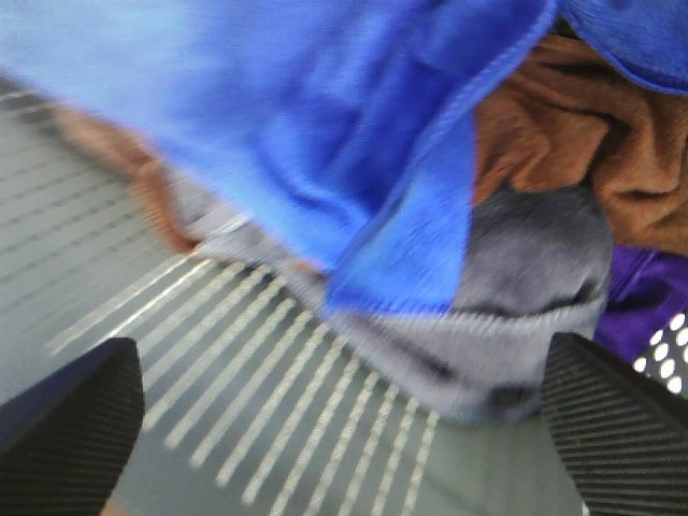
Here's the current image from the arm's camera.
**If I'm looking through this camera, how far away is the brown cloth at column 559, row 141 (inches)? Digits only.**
7.5

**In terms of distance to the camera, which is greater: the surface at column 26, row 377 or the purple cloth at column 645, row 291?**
purple cloth at column 645, row 291

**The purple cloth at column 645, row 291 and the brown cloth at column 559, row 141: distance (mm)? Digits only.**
79

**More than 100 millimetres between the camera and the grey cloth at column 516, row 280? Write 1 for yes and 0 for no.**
1

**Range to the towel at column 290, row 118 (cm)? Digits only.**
19.4

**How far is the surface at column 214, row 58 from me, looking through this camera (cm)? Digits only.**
16.2

